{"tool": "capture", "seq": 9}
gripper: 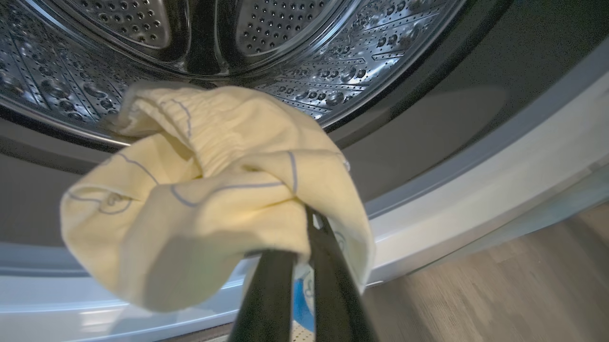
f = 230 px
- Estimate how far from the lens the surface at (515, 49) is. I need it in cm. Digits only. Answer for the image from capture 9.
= 10.8
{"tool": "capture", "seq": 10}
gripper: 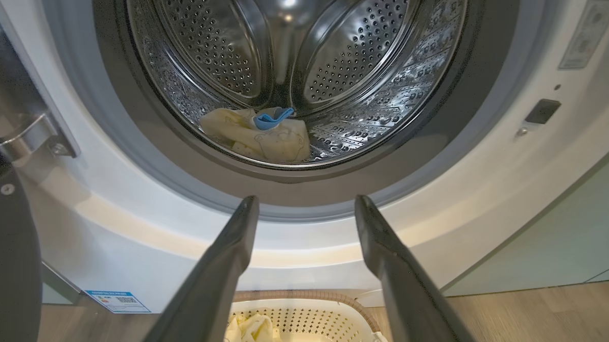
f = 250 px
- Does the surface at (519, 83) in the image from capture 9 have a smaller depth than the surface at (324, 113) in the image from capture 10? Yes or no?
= yes
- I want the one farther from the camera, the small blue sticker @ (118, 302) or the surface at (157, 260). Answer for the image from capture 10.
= small blue sticker @ (118, 302)
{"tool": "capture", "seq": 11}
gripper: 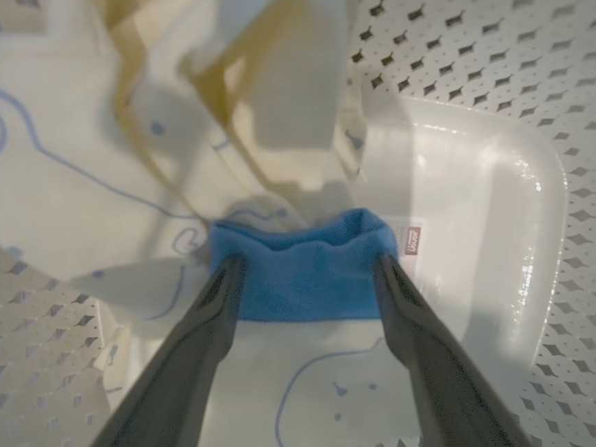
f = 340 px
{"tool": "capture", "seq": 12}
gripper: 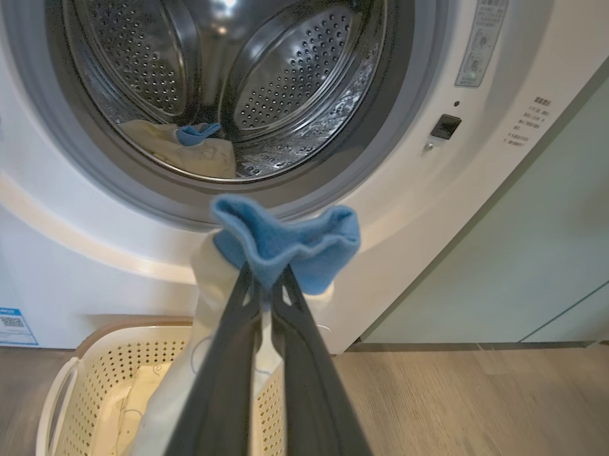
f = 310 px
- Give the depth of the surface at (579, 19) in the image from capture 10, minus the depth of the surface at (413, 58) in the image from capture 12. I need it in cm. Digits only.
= -10.9
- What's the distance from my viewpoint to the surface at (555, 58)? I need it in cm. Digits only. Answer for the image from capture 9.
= 9.3
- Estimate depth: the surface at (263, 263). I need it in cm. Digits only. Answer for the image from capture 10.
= 33.5
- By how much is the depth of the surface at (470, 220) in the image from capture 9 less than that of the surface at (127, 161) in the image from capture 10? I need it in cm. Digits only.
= 3.4
